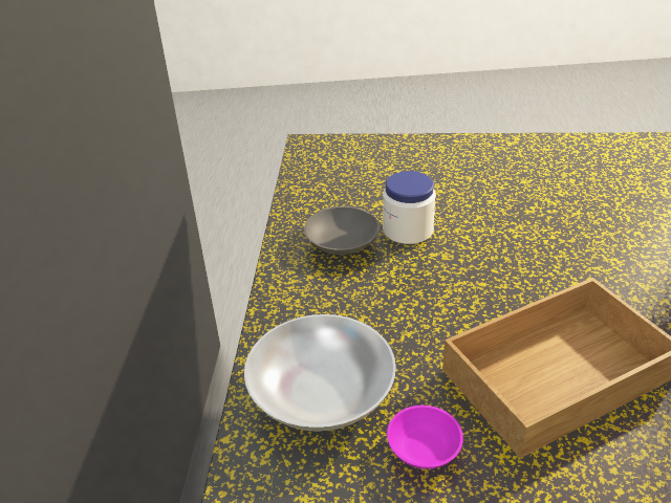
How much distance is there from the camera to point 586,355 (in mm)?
896

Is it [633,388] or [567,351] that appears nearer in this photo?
[633,388]

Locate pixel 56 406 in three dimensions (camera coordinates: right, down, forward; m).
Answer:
(-0.368, 0.204, 0.905)

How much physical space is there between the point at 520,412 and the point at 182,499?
2.983ft

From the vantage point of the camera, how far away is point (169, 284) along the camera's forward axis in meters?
1.39

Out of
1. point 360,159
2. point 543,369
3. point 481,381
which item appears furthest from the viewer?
point 360,159

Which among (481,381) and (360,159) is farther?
(360,159)

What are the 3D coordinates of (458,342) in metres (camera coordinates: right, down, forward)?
(0.155, 0.114, 0.864)

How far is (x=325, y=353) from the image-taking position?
2.977 ft

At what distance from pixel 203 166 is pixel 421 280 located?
5.642ft

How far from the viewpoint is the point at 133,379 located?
1.19 metres

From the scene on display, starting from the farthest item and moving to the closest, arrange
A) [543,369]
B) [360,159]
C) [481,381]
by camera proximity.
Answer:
[360,159], [543,369], [481,381]

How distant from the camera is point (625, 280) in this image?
1.02 m

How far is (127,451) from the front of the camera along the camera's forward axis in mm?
1161

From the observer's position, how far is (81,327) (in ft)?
3.21

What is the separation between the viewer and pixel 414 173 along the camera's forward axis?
1.10 metres

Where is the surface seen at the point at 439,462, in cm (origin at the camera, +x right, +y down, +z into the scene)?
(11.7, 23.6, 76.8)

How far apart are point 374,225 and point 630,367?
0.43 meters

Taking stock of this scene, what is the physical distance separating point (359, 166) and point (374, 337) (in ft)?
1.66

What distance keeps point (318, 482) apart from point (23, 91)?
0.57 meters

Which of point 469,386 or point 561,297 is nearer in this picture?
point 469,386

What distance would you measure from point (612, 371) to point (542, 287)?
17.6 cm

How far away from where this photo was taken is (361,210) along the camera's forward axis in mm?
1136
